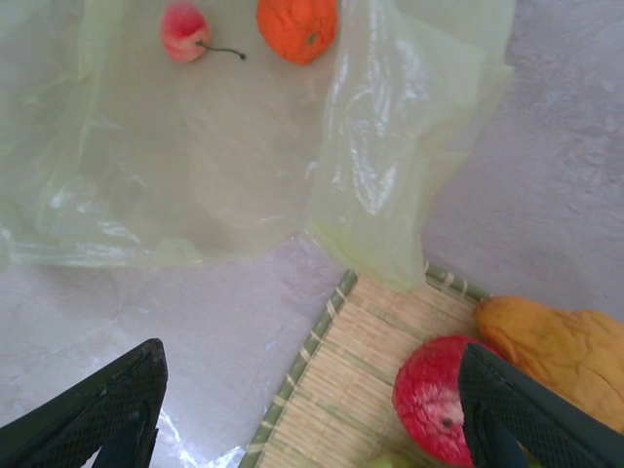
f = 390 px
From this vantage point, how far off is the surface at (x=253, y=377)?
25.8 cm.
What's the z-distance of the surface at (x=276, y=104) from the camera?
30.7 cm.
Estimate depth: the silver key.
I don't see a silver key.
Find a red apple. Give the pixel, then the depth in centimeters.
(x=439, y=400), 18.7 cm
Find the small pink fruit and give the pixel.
(x=183, y=32)
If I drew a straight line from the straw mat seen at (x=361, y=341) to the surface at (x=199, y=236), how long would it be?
13.9 cm.
